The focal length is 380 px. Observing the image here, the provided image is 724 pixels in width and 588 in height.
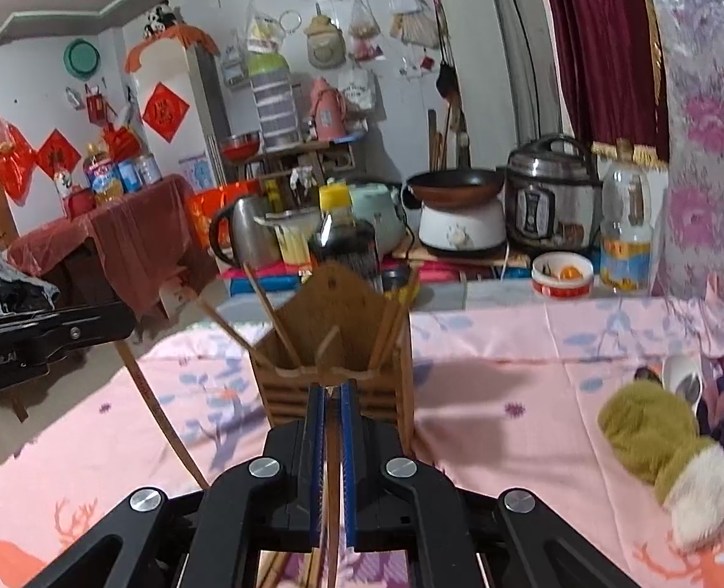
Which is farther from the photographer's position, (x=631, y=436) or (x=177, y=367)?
(x=177, y=367)

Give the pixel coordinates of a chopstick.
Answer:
[334, 519]

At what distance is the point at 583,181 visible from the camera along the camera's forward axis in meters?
0.761

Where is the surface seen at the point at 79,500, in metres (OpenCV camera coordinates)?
(-0.327, 0.245, 0.304)

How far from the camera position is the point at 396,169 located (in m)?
2.400

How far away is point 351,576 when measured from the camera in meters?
0.241

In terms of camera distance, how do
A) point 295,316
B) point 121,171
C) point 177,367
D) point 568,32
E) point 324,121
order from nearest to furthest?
point 295,316 < point 177,367 < point 568,32 < point 121,171 < point 324,121

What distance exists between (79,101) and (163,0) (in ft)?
3.352

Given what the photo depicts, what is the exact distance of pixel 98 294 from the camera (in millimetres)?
2168

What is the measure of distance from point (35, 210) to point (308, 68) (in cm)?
206.3

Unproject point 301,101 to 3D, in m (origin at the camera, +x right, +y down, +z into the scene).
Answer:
(-0.370, -1.238, 2.198)

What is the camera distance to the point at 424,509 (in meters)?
0.065

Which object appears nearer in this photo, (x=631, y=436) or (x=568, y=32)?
(x=631, y=436)

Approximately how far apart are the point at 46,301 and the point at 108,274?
373 millimetres

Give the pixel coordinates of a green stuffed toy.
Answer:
(661, 439)

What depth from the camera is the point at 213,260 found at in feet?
7.714

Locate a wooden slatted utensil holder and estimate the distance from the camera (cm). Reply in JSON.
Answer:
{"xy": [334, 359], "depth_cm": 35.4}

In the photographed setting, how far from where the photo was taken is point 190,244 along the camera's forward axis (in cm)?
209.3

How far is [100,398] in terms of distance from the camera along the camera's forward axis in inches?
20.56

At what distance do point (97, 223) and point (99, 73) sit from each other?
6.160 feet
